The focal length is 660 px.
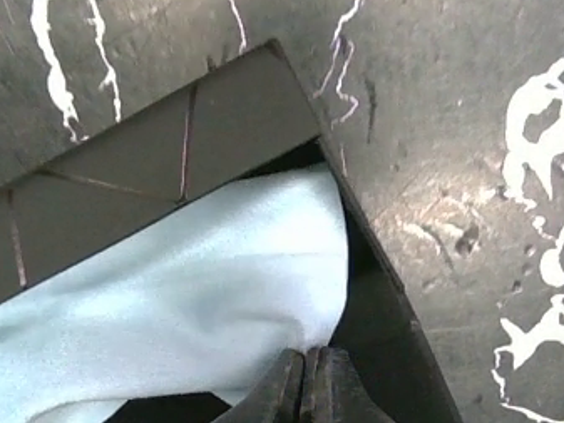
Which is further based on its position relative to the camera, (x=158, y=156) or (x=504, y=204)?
(x=504, y=204)

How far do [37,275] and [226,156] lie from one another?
0.132ft

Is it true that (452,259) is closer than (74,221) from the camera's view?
No

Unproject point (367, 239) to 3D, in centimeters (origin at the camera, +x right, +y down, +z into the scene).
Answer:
(2.0, 0.7, 15.0)

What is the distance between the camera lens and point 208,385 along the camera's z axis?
0.492 feet

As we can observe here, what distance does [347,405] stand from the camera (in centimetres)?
10.2

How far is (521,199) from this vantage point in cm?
15.0

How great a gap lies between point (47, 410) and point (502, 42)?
0.132m

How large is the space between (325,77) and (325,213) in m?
0.029

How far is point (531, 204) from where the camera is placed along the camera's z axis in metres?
0.151

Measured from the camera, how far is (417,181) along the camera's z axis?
5.89 inches

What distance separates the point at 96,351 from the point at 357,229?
6.5cm

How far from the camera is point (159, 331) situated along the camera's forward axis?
0.147 m

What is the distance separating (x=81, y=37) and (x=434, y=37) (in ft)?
0.239

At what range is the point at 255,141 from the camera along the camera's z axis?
119 millimetres

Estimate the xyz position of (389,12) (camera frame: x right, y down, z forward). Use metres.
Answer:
(0.022, -0.041, 0.140)

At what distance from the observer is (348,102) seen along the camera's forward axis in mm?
145

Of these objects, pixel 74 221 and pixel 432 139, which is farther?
pixel 432 139

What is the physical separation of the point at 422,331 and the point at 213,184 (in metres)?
0.071

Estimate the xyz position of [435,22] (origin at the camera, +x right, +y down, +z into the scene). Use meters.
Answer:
(0.032, -0.039, 0.141)

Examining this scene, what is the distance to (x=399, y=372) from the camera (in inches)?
6.24
